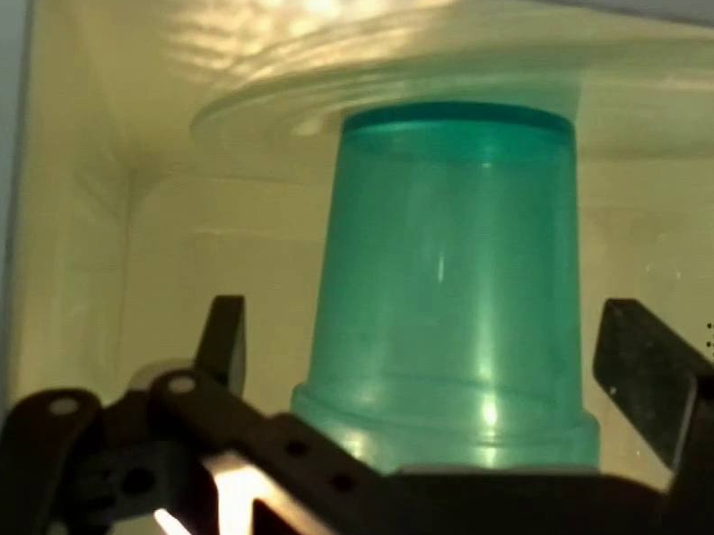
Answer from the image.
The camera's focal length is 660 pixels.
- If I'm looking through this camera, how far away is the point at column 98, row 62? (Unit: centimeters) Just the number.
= 15.7
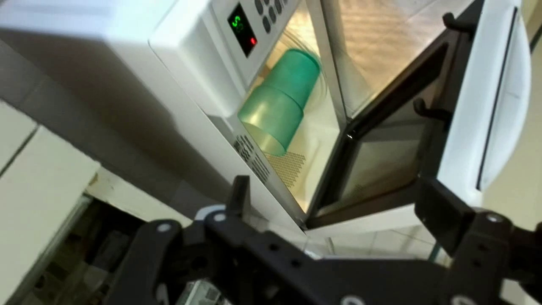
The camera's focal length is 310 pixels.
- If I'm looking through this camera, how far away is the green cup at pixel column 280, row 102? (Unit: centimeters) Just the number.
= 41.3
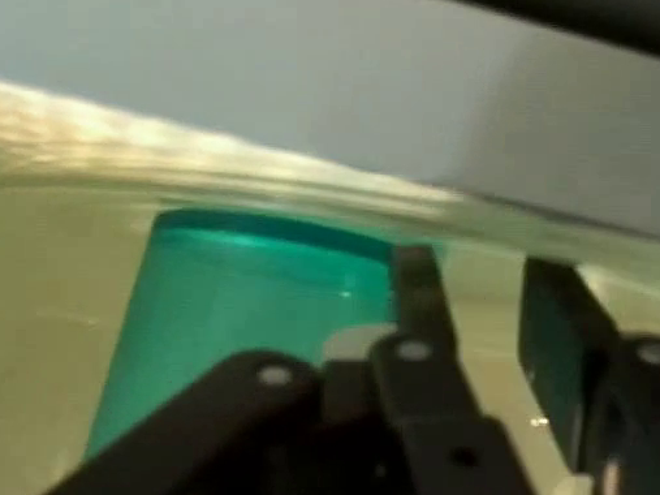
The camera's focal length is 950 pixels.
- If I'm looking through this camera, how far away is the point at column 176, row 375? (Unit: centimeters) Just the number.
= 16.1
